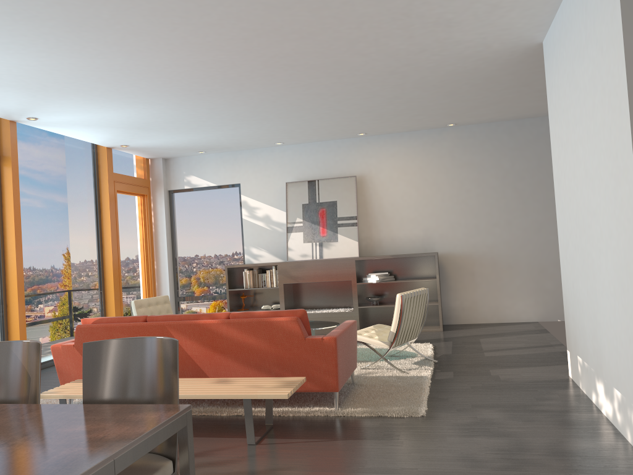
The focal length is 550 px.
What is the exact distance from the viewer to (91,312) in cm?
827

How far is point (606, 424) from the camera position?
3747 mm

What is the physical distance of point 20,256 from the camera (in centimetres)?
672

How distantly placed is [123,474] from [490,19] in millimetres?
4273

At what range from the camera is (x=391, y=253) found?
8.97 m

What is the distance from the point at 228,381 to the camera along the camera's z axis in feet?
13.9

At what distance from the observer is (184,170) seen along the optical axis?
9860 millimetres

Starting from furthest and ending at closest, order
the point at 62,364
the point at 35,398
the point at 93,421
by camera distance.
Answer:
the point at 62,364
the point at 35,398
the point at 93,421

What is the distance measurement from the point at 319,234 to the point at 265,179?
1.44 meters

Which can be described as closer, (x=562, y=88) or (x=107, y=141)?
(x=562, y=88)

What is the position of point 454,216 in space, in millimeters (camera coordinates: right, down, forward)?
(2204, -264, 8746)

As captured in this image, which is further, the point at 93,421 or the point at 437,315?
the point at 437,315

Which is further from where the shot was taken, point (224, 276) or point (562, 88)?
point (224, 276)

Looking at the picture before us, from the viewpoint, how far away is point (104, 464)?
171 cm

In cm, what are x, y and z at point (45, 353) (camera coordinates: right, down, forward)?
(-360, 160, 728)

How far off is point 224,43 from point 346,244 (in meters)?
4.65

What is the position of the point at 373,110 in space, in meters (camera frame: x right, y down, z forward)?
(0.76, -1.65, 7.38)

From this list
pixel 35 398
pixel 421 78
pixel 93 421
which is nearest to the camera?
pixel 93 421

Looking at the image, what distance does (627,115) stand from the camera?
301cm

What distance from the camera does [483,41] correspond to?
5.09 meters

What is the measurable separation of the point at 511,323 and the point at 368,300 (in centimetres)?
223

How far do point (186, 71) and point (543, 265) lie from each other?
6.02 meters

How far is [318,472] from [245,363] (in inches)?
54.7
